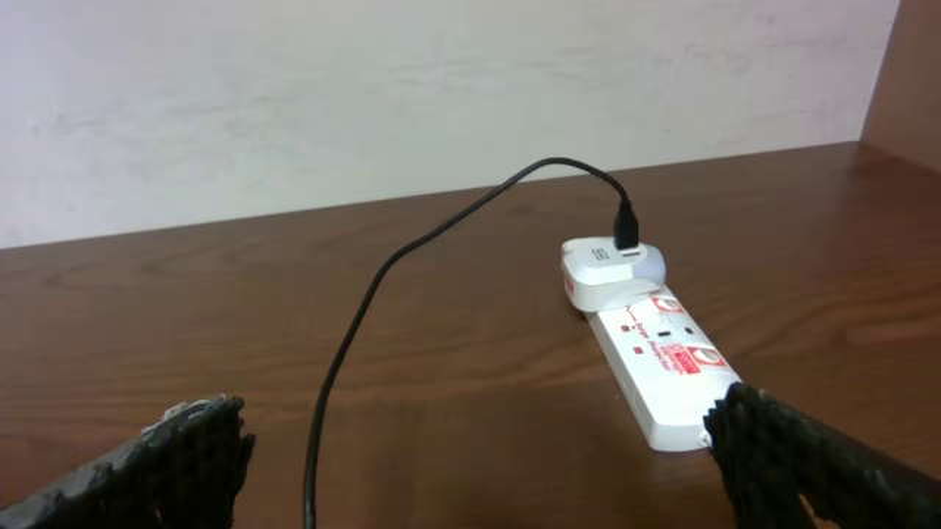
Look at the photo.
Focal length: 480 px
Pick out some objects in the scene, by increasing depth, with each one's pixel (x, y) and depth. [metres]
- white power strip: [669, 373]; 0.289 m
- black USB cable: [625, 235]; 0.346 m

